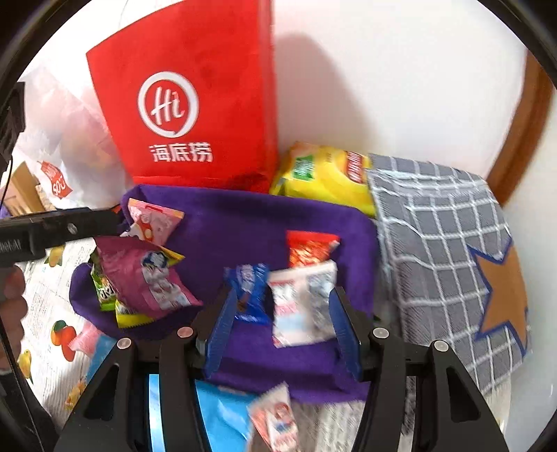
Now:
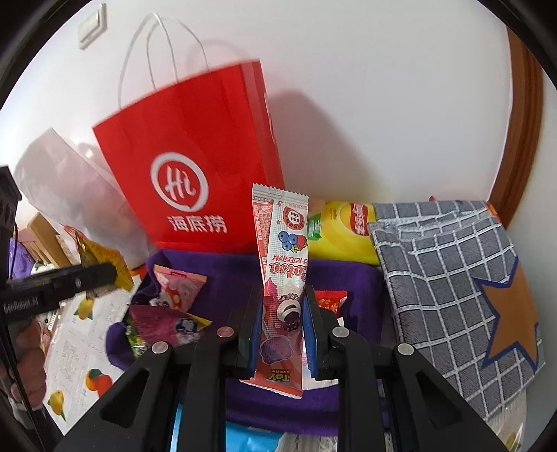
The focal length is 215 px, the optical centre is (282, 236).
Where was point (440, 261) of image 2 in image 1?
[437, 222]
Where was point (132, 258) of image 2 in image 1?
[108, 197]
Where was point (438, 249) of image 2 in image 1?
[434, 210]
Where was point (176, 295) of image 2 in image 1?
[148, 229]
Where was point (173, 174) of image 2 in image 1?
[162, 96]
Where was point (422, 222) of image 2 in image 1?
[419, 179]
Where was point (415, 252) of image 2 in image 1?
[411, 208]
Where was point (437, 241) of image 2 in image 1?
[433, 202]
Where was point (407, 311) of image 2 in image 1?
[405, 261]
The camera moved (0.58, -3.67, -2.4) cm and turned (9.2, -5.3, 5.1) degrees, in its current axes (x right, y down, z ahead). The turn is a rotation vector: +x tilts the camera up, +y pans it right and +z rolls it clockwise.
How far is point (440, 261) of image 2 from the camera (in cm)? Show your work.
In image 1: (437, 222)
Lens distortion: too large to triangulate
Estimated depth ≈ 24.0 cm
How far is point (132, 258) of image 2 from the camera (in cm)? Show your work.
In image 1: (108, 197)
Lens distortion: too large to triangulate
Estimated depth ≈ 32.7 cm
